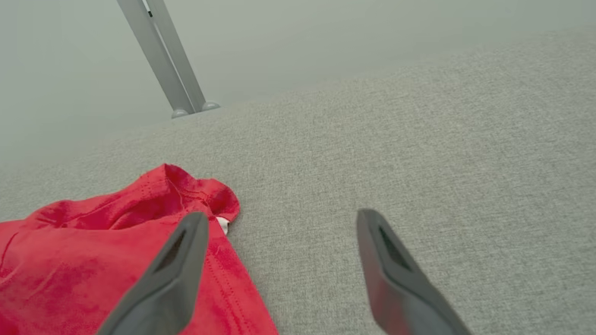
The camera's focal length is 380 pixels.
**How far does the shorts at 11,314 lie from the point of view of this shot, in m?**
0.183

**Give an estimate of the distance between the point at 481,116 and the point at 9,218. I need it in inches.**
16.6

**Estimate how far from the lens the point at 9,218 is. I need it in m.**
0.330

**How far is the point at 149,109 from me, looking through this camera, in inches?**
30.0

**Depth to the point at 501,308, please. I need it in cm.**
17.7

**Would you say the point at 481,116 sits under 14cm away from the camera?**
No

